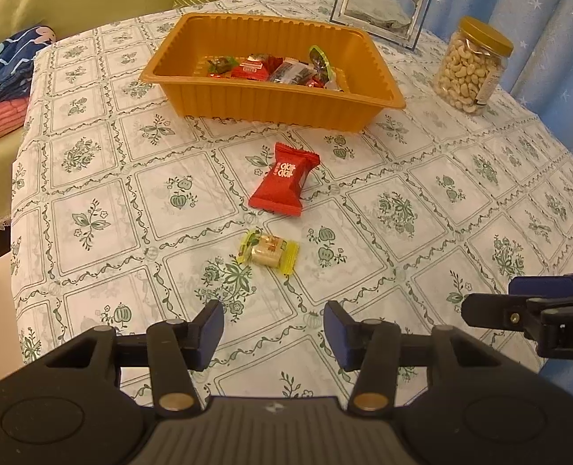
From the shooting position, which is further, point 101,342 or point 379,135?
point 379,135

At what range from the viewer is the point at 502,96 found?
53.6cm

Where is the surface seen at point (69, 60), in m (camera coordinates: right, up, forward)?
(-0.356, 0.284, 0.406)

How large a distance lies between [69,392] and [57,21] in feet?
4.83

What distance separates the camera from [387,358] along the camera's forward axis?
78mm

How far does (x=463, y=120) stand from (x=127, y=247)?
1.535 feet

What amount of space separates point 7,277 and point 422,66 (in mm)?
931

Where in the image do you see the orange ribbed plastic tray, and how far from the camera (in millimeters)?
(282, 109), 332 millimeters

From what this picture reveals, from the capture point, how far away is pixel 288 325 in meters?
0.23

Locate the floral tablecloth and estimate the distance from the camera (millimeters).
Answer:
(415, 211), 312 millimeters

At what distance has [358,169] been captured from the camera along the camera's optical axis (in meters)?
0.33

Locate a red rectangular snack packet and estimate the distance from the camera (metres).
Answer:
(284, 179), 0.276 metres

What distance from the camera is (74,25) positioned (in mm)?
932

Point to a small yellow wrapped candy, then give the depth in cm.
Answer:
(268,250), 25.0 cm

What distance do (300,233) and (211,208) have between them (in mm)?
79

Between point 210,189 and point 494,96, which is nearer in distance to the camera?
point 210,189

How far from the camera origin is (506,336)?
24.2cm

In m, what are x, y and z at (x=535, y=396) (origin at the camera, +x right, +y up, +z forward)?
(0.055, -0.036, 0.051)

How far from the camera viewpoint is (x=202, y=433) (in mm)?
51

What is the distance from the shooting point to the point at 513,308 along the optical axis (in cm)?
13.8

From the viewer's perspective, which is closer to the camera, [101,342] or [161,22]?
[101,342]
